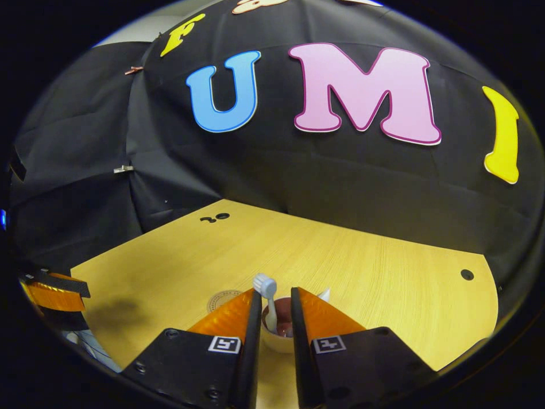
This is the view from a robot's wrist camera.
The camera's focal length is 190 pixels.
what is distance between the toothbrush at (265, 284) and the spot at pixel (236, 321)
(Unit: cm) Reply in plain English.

The 3D distance between the toothbrush at (265, 284) and the spot at pixel (236, 321) comes to 4.5 cm.

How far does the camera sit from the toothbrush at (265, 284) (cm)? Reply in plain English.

From the viewpoint of this photo, the toothbrush at (265, 284) is 13.1 cm away.

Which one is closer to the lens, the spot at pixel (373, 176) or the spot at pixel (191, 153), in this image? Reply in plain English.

Of the two, the spot at pixel (373, 176) and the spot at pixel (191, 153), the one nearest the camera is the spot at pixel (373, 176).

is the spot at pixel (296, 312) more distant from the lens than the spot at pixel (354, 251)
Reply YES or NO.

NO.

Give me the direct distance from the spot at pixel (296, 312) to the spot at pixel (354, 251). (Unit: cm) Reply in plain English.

The spot at pixel (354, 251) lies at a distance from the spot at pixel (296, 312) of about 37.8 cm.

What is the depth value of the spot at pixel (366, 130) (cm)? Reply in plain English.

From the viewpoint of this photo, the spot at pixel (366, 130) is 35.9 cm away.

